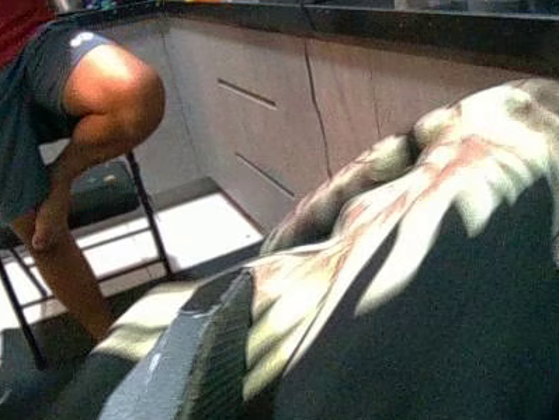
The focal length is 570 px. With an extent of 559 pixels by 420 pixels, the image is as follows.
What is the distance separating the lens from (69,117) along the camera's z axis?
3.718ft

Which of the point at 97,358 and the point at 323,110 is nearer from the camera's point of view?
the point at 97,358

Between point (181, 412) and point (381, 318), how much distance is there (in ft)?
0.109

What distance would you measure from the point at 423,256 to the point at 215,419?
4.1 centimetres

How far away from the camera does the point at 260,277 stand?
0.422ft

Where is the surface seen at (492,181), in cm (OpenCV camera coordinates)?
(4.1, -0.5, 10.6)

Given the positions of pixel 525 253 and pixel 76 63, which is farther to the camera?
pixel 76 63

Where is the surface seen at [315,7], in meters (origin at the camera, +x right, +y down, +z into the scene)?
(0.062, -0.345, 0.974)

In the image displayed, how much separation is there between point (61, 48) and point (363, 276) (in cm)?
111.8

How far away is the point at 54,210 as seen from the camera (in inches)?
48.57

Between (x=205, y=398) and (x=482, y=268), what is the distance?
0.047 m

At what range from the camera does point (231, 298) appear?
95 millimetres

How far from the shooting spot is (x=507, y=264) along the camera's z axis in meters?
0.092

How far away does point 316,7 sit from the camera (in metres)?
0.969

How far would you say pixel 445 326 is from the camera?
0.284 feet

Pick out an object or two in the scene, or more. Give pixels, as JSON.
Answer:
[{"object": "dark glossy countertop", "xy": [469, 10]}, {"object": "folding chair", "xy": [18, 283]}]

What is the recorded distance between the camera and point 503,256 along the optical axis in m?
0.093
